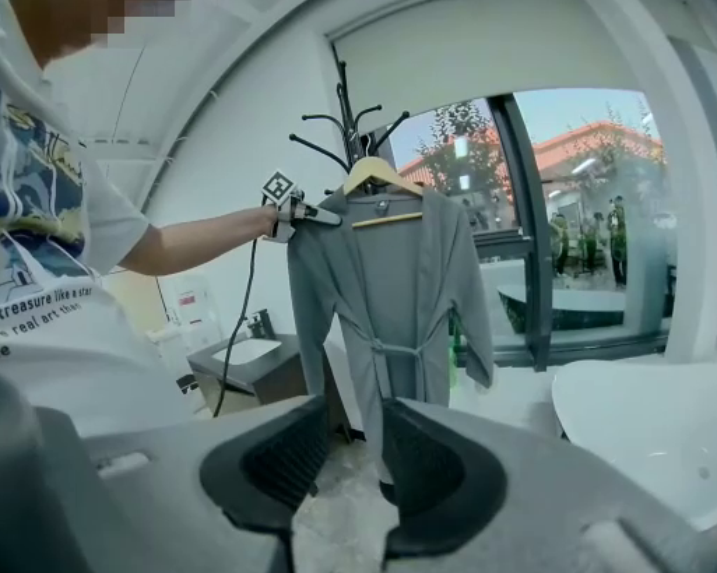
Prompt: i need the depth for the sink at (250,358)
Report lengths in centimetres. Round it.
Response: Roughly 95cm

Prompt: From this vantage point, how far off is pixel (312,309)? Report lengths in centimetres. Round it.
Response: Roughly 51cm

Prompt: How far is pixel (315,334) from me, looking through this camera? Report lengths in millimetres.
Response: Roughly 518mm

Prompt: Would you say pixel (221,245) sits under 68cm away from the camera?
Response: Yep

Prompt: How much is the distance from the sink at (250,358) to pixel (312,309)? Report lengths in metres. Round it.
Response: Roughly 0.68m

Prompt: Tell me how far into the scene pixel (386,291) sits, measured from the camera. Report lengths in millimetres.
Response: Roughly 513mm

